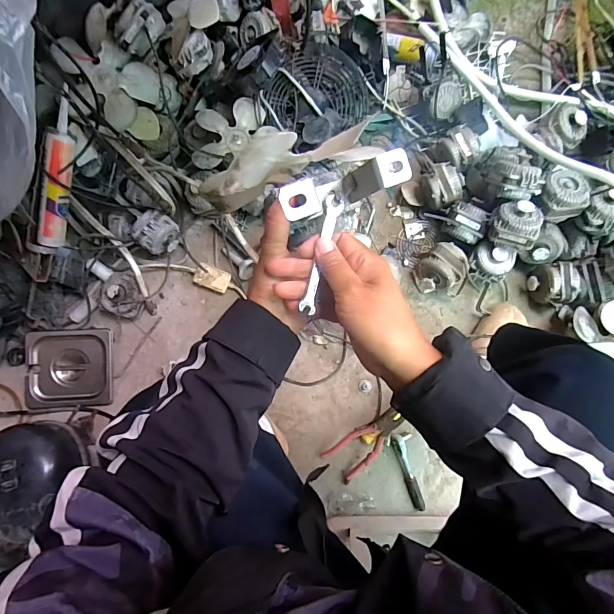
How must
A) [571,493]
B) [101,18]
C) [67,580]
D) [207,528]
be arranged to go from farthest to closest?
[101,18], [207,528], [571,493], [67,580]

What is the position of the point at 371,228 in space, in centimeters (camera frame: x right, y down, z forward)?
(14.3, -17.4, 87.6)

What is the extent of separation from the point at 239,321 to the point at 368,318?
0.118 metres

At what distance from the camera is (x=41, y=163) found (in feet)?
2.371

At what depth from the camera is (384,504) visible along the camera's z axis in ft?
2.533

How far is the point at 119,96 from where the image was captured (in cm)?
74.4

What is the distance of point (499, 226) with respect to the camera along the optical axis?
2.439 ft

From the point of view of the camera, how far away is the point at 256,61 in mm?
749

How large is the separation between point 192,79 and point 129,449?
2.633 ft

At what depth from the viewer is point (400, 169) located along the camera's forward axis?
297 millimetres

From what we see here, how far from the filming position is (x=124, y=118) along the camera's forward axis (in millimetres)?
752

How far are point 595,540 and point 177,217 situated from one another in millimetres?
851

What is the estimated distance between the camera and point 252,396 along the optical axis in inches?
13.15

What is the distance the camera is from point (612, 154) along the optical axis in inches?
32.69

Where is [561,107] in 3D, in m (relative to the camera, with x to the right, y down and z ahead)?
(0.531, -0.416, 0.823)

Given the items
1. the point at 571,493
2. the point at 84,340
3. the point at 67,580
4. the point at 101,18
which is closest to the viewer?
the point at 67,580

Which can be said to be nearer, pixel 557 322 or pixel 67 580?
pixel 67 580

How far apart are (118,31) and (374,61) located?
507mm

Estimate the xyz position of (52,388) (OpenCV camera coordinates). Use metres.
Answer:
(-0.520, 0.167, 0.806)

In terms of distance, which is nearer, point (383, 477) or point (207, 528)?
point (207, 528)

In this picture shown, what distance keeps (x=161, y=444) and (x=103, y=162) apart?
0.678 m

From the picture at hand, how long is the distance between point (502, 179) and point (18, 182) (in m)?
0.745

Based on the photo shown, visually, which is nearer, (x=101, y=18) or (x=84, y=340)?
(x=101, y=18)
